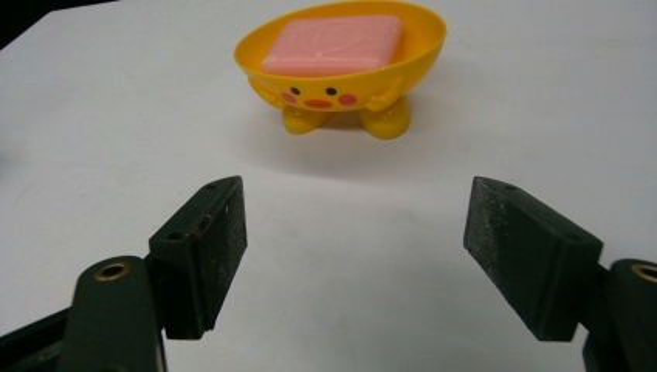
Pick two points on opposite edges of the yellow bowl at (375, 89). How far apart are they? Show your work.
Real size ≈ 11.5 cm
Edges: (235, 60), (427, 71)
Apparent size = √((427 - 235)² + (71 - 60)²) = 192 px
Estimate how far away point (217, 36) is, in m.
0.353
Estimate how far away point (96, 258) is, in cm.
21.6
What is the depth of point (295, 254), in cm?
18.1
